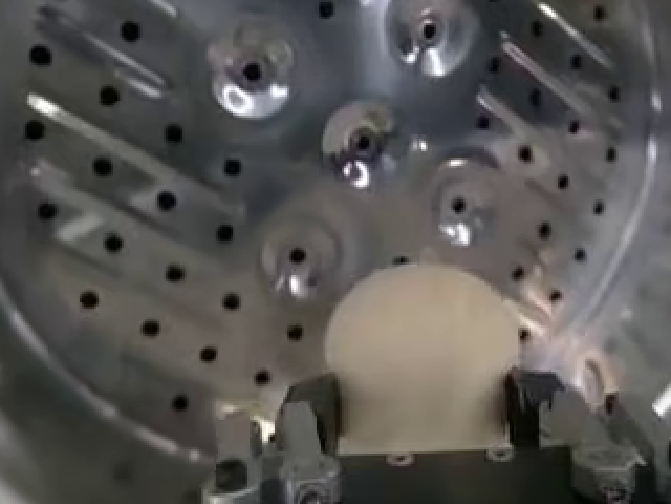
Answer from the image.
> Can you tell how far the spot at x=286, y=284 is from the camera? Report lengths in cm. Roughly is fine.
28 cm.
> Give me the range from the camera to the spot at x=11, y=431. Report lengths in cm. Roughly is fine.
Estimated at 21 cm.
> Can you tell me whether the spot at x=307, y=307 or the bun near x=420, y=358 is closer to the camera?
the bun near x=420, y=358
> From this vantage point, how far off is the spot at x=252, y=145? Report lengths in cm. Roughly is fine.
Approximately 26 cm.
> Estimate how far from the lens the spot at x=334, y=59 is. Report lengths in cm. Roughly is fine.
The spot at x=334, y=59 sits about 26 cm away.
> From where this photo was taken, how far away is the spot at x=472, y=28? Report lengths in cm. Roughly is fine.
27 cm, roughly.
